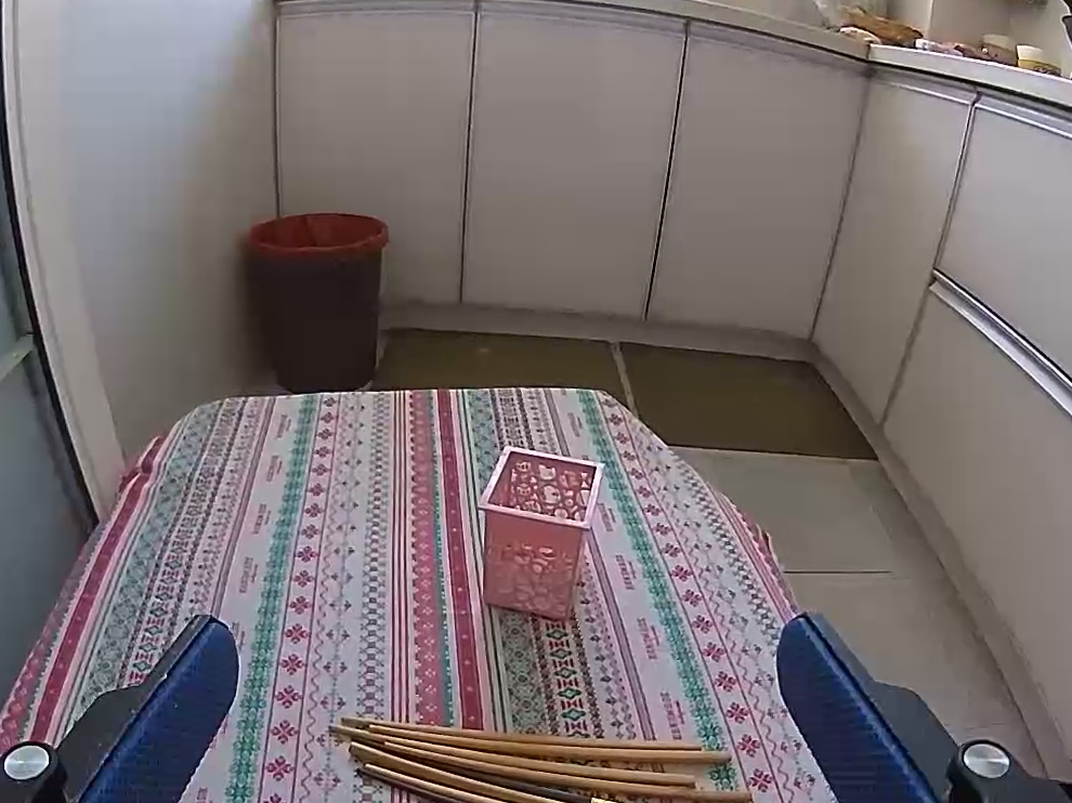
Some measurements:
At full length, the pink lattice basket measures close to 123 mm.
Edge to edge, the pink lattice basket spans 70 mm.
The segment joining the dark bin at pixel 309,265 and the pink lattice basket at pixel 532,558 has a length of 805 mm.
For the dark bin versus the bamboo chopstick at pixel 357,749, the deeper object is the dark bin.
